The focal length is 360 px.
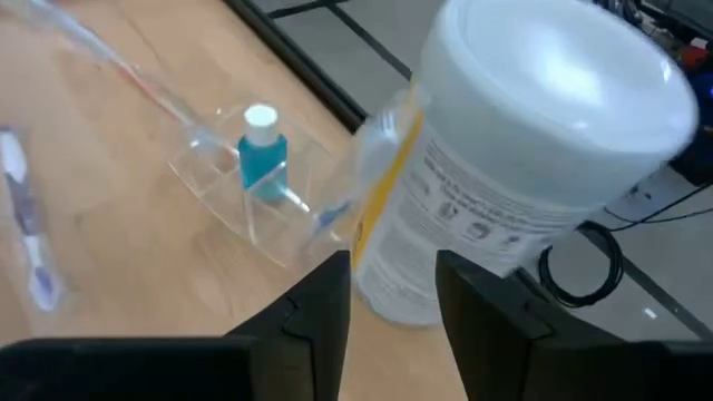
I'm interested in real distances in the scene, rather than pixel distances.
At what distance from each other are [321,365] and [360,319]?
0.23 m

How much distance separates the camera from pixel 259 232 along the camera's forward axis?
30.4cm

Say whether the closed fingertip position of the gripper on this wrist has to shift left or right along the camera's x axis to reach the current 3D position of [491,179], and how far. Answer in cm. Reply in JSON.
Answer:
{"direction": "right", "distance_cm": 3.8}

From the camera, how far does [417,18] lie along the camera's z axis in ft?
7.00

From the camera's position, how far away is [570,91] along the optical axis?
4.91 inches

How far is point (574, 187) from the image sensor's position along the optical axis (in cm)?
12.3

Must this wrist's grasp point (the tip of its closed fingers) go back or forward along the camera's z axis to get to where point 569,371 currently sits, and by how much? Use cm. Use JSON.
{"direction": "back", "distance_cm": 6.0}

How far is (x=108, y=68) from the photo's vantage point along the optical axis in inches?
14.54

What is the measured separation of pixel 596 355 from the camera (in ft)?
0.14

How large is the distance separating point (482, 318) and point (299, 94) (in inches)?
14.56

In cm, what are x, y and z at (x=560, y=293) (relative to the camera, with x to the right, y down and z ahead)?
(71.7, 32.2, 126.3)

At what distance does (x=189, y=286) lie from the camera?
0.27m

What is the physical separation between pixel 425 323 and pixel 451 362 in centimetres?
4.0

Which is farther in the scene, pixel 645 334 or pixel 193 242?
pixel 645 334

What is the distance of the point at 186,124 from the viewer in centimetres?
35.0

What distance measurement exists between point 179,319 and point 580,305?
4.323ft

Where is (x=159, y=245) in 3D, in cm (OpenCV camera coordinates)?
(-15.6, 3.4, 28.2)

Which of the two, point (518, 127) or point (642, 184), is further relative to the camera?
point (642, 184)

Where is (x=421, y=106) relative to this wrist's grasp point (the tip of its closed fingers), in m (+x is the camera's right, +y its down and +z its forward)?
(0.015, -0.057, 0.034)

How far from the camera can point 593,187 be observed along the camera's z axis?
0.405 feet

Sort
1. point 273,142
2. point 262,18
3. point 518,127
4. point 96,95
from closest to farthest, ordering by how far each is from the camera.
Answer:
point 518,127 < point 273,142 < point 96,95 < point 262,18

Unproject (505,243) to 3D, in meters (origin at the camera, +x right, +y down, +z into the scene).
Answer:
(0.064, 0.018, 0.157)

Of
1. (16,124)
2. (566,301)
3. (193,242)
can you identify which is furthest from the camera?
(566,301)

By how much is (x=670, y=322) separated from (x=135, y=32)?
1.81 meters

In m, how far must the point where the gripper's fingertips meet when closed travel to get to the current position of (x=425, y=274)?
0.10

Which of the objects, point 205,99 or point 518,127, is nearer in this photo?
point 518,127

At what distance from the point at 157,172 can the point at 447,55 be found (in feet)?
0.92
